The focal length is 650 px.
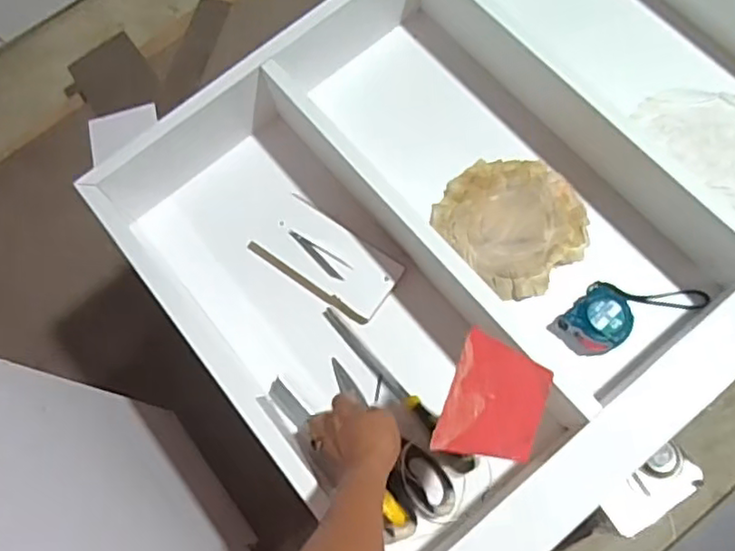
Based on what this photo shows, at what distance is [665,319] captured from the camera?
783mm

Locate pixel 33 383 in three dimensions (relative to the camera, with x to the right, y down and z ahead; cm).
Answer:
(-39.5, 12.8, 77.1)

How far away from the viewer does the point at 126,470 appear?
2.675ft

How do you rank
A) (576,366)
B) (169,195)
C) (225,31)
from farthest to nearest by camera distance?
(225,31) > (169,195) > (576,366)

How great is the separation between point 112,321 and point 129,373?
104 mm

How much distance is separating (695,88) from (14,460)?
94.7 centimetres

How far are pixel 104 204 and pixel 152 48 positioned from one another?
883 mm

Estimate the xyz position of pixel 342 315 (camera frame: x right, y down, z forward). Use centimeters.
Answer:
(-3.1, 5.0, 81.1)

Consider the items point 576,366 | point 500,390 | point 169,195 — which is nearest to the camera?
point 500,390

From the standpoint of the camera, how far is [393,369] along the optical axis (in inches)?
31.32

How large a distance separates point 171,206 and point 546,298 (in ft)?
1.629

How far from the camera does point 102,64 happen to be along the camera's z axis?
1501 millimetres

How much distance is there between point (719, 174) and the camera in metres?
0.817

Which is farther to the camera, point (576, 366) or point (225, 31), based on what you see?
point (225, 31)

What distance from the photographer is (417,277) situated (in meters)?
0.803

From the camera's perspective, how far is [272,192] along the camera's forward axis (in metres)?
0.862

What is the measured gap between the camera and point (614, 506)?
98.0 cm

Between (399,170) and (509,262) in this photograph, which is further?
(399,170)

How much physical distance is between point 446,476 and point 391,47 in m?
0.596

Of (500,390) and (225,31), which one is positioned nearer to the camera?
(500,390)

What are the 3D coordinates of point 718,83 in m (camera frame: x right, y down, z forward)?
(0.484, -0.264, 0.893)

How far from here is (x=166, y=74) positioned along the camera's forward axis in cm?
151.0

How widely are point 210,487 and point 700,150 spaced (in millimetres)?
928
